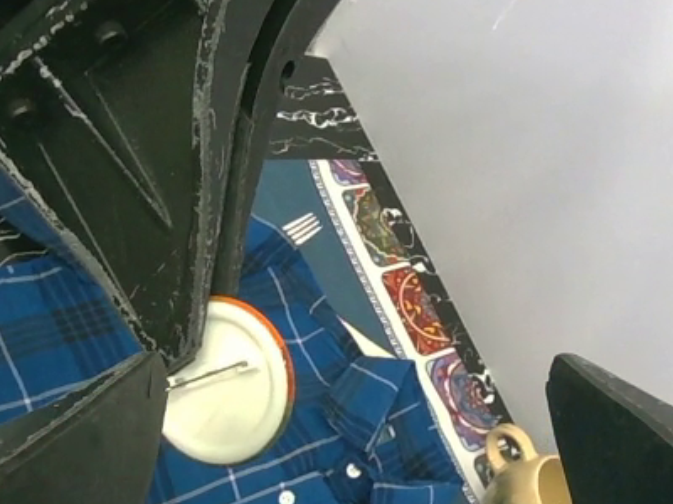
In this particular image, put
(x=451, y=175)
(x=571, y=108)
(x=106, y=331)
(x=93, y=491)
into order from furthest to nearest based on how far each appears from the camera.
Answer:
(x=451, y=175) → (x=571, y=108) → (x=106, y=331) → (x=93, y=491)

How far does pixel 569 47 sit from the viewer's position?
0.657 meters

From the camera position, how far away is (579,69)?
0.651m

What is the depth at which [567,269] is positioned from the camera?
2.236 ft

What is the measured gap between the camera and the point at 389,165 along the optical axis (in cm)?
87.5

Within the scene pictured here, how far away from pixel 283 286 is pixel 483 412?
274 millimetres

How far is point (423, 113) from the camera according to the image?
820 millimetres

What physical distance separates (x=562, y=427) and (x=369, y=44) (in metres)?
0.811

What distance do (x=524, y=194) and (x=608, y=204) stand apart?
0.099 m

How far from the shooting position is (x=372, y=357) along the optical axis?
2.036ft

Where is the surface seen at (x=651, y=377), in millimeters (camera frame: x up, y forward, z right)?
(-121, 618, 305)

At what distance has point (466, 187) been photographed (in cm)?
77.7

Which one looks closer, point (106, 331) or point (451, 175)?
point (106, 331)

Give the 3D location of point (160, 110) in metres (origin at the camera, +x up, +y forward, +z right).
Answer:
(0.034, 0.161, -0.042)

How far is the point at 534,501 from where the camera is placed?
1.884 feet

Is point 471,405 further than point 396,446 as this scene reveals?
Yes

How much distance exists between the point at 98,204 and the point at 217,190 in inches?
1.24

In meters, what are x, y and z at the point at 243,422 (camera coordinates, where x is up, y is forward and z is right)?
(-0.042, 0.162, -0.023)

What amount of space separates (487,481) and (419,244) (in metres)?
0.298

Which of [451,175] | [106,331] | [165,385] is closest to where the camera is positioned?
[165,385]

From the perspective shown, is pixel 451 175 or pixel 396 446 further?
pixel 451 175

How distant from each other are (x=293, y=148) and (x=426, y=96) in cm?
17.5

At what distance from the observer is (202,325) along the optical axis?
0.165 m
